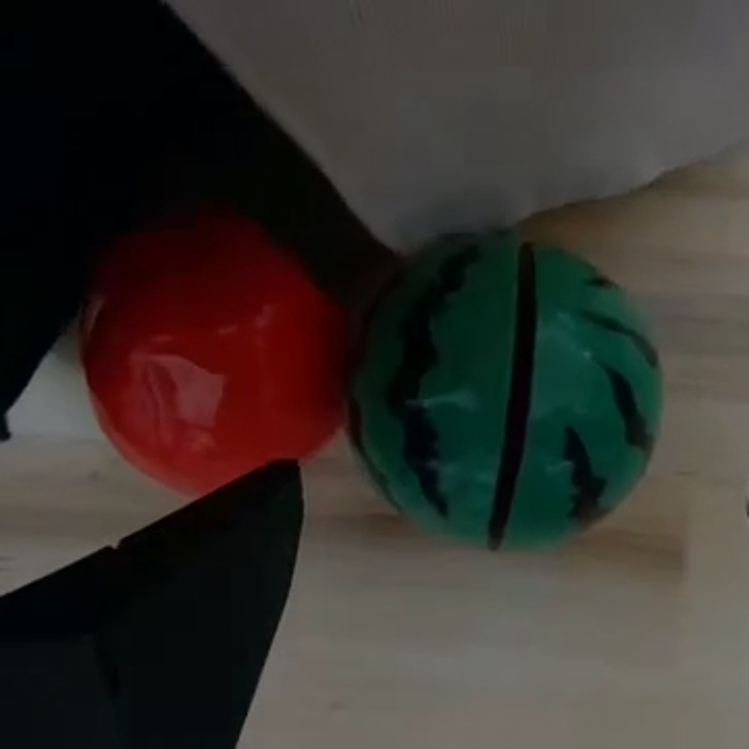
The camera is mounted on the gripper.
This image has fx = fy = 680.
[request] As the image shows it, is the green striped watermelon ball located at (502,392) left or right of the red ball located at (204,342)?
[reply] right
[request] Would a finger opening of 8 centimetres be too small for the green striped watermelon ball located at (502,392)?
[reply] No
